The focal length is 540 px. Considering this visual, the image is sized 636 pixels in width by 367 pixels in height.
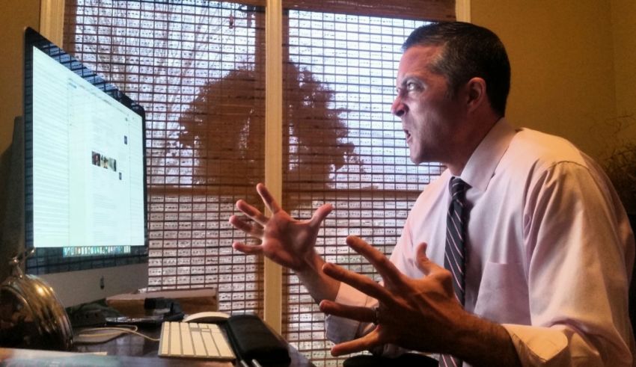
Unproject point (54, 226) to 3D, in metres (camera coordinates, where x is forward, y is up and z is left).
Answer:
(1.02, -0.08, 0.50)

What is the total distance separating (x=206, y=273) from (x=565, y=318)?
1573mm

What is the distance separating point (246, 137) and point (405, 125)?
0.95 m

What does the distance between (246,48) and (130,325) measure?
4.67 ft

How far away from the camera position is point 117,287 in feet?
4.32

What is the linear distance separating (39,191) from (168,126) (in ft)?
4.26

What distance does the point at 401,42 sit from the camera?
255 cm

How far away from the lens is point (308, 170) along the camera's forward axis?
2361 millimetres

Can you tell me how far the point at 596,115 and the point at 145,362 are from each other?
2.53 m

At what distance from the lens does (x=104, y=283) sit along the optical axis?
1.24 metres

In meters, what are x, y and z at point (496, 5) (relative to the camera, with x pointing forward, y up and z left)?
(2.56, 0.84, -0.85)

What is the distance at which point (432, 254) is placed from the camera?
148cm

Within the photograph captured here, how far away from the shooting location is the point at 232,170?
7.47 feet

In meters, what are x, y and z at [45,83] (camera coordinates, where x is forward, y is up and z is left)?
(1.01, 0.19, 0.51)

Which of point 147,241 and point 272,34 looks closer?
point 147,241

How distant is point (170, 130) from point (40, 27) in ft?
1.99

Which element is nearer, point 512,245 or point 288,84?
point 512,245

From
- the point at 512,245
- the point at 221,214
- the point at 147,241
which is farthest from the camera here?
the point at 221,214

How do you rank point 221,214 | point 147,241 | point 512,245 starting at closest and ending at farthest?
point 512,245, point 147,241, point 221,214

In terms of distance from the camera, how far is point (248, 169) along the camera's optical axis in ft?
7.52

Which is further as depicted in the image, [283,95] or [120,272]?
[283,95]

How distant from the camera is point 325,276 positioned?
1386 mm

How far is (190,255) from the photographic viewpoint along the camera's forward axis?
222cm
